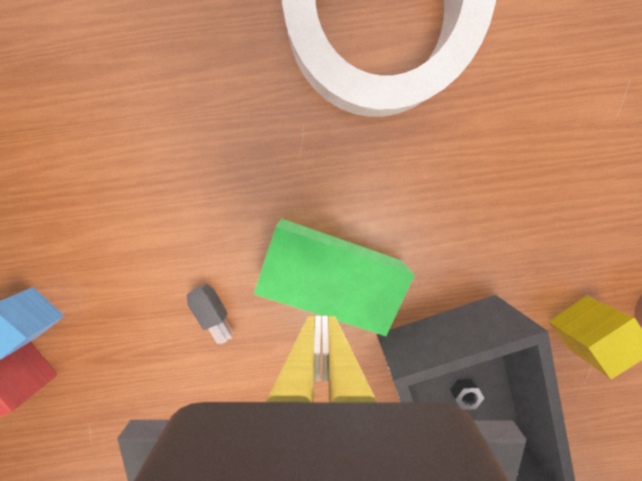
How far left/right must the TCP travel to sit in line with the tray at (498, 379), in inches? 5.6 inches to the right
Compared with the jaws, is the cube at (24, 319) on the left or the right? left
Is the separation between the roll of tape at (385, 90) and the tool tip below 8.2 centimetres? no
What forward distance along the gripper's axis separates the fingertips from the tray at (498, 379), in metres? 0.075 metres
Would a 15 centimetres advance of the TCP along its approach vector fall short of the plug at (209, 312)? no
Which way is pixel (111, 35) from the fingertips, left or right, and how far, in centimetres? 12.3 centimetres to the left
